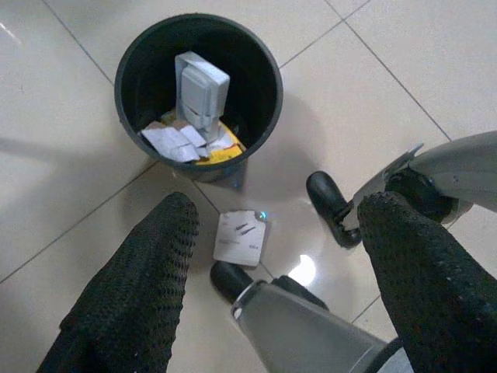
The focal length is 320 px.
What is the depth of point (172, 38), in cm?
52.0
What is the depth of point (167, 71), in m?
0.582
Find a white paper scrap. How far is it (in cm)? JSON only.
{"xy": [241, 237], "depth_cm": 66.1}
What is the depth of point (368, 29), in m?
0.782
